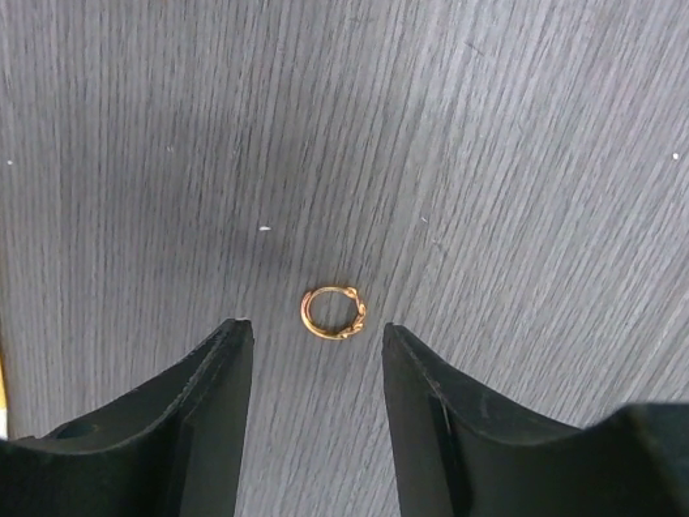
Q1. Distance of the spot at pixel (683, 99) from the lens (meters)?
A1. 0.147

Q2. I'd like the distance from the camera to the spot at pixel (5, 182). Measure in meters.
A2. 0.151

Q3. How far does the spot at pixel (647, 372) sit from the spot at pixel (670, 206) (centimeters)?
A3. 6.4

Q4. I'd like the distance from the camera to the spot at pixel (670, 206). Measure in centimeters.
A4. 16.1

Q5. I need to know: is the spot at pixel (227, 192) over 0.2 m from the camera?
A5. no

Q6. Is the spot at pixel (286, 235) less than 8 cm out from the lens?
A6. no

